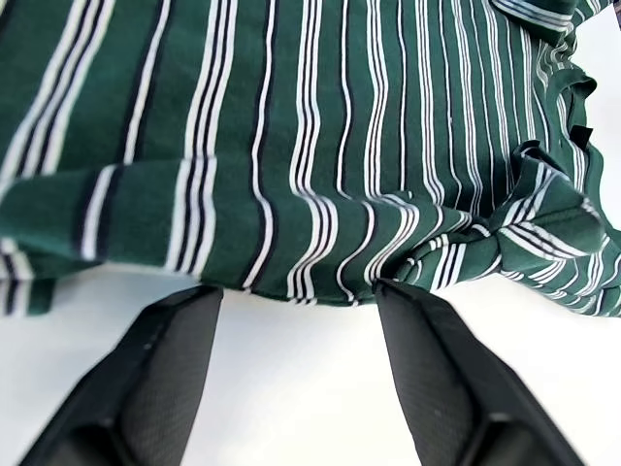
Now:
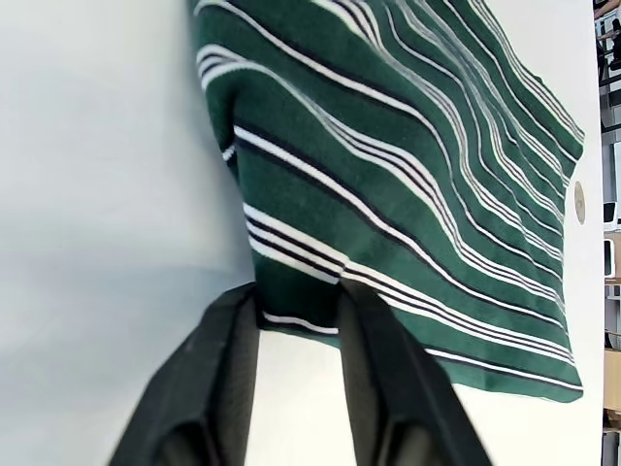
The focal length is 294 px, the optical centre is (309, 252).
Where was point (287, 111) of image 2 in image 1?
moved
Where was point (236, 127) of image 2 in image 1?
moved
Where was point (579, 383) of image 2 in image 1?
out of view
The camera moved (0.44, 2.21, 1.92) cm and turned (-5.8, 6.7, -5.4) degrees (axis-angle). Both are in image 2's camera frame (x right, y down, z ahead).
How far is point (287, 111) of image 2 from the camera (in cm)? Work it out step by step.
Match in image 1: it moved, so can't triangulate
Depth: about 9.1 cm
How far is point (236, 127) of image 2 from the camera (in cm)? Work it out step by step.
Match in image 1: it moved, so can't triangulate
Depth: about 8.8 cm
